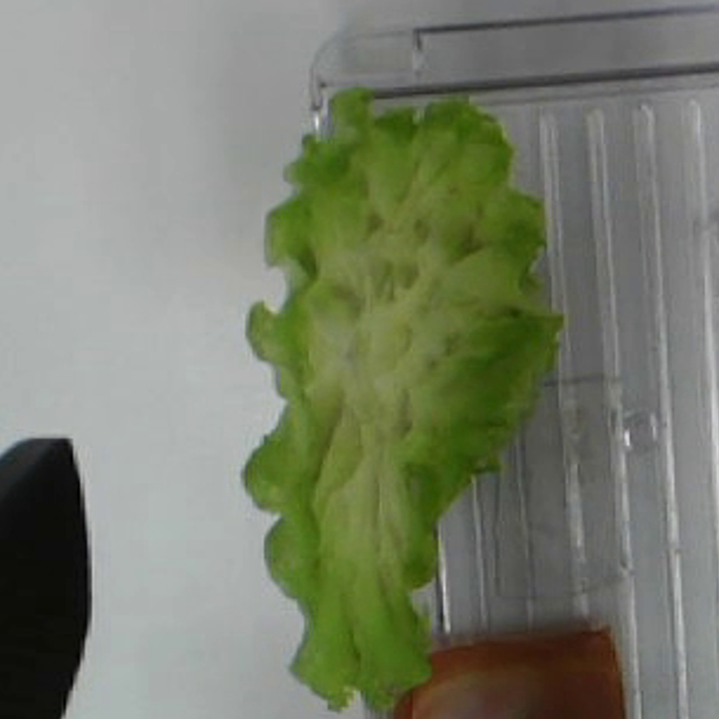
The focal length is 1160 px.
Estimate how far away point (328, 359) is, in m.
0.199
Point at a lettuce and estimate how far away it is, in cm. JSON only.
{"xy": [409, 340], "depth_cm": 23.7}
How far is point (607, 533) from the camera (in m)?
0.277
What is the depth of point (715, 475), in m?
0.276
